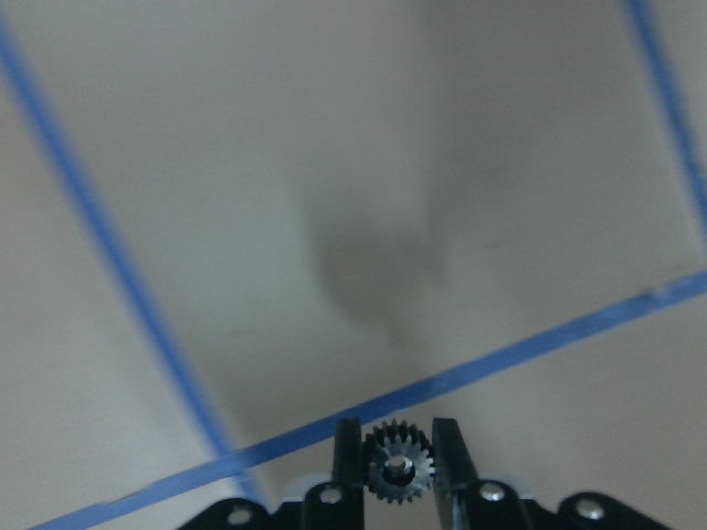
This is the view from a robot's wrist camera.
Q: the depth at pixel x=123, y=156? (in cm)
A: 22.2 centimeters.
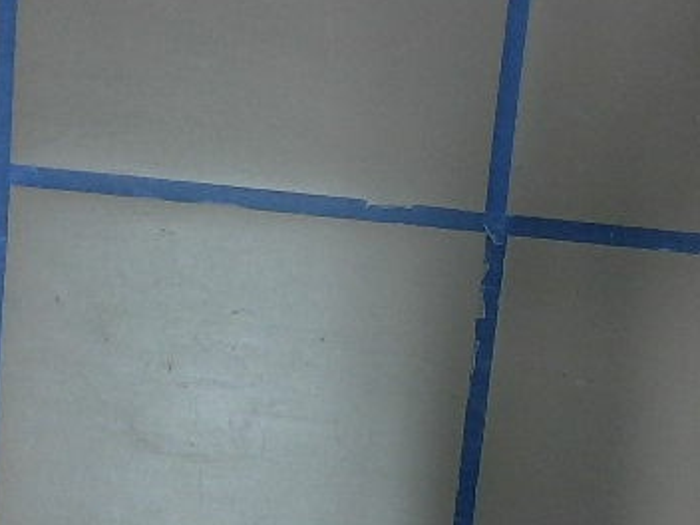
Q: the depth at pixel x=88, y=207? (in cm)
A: 44.9 centimeters.
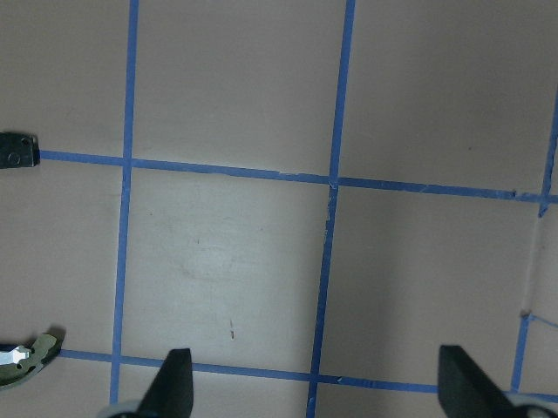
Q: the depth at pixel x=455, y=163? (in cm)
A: 45.8 centimeters.
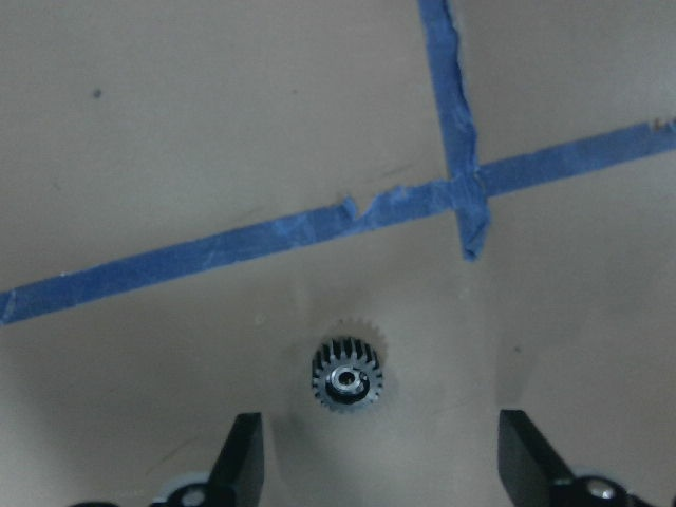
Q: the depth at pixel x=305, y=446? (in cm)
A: 16.4 centimeters.
